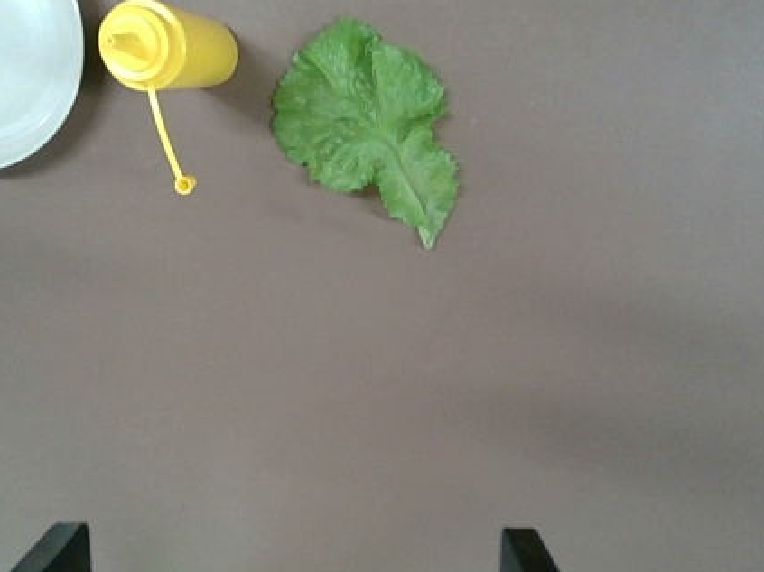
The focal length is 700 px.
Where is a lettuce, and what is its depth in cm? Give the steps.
Position in the image: (356, 101)
Edge pixels: (287, 70), (456, 171)
Size in pixels = √((456 − 287)² + (171 − 70)²) = 197 px
Actual size ≈ 14.2 cm
Depth = focal length × actual size / size in pixels = 700 × 14.2 / 197 = 50.5 cm
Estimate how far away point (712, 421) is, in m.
0.564
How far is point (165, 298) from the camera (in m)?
0.568
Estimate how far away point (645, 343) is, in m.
0.548
